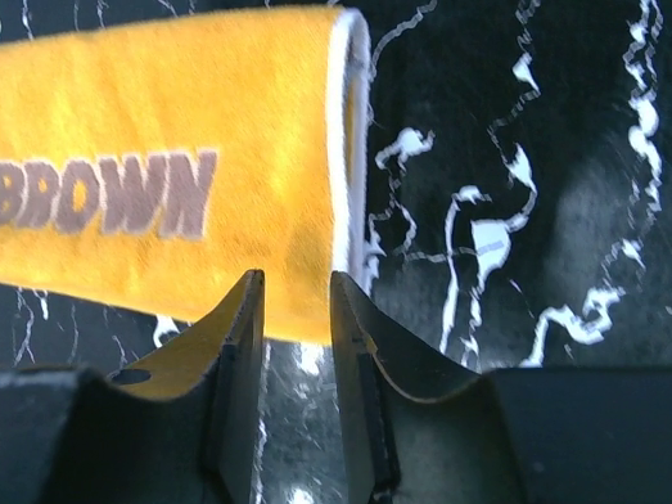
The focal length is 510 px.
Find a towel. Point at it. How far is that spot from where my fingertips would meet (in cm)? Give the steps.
Where the fingertips would meet: at (295, 284), depth ≈ 14.9 cm
Towel: at (144, 162), depth ≈ 21.3 cm
Ahead = object depth - fingertip depth = 21.3 - 14.9 = 6.4 cm
Right of the fingertips ≈ -6.5 cm
Down from the fingertips ≈ -4.3 cm
Total distance = √(ahead² + right² + down²) = √(6.4² + (-6.5)² + (-4.3)²) = 10.1 cm
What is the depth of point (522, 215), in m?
0.18
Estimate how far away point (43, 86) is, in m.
0.23
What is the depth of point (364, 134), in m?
0.19
